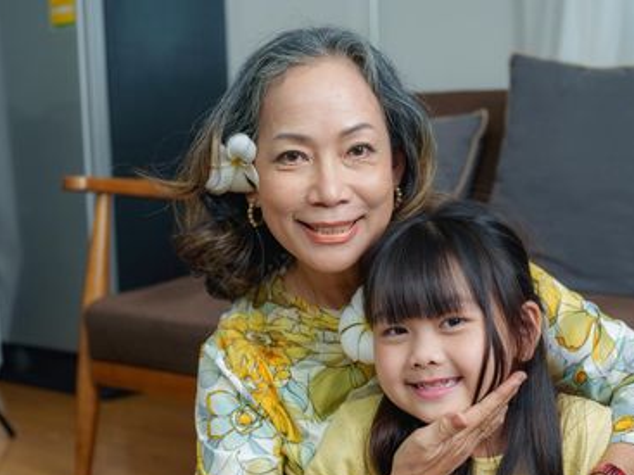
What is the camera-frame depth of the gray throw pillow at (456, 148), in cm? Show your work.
Edges: (459, 114), (462, 197)
Real size parallel to the image plane ≈ 18.6 cm
Apparent size = √((462 - 459)² + (197 - 114)²) = 83 px
Focal length ≈ 1220 px
Distance from the camera = focal length × real size / apparent size = 1220 × 18.6 / 83 = 273.4 cm
